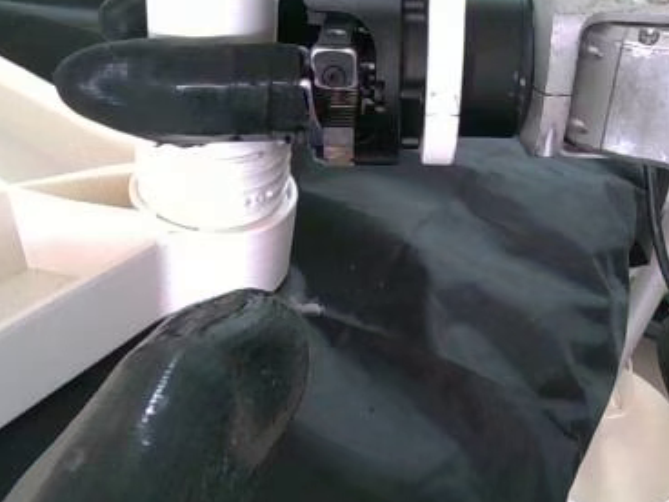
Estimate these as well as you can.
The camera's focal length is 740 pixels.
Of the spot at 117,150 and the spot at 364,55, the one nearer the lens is the spot at 364,55.
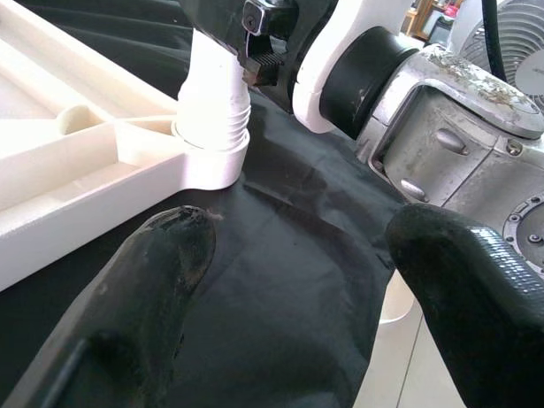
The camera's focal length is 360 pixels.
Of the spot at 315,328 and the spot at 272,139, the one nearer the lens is the spot at 315,328.
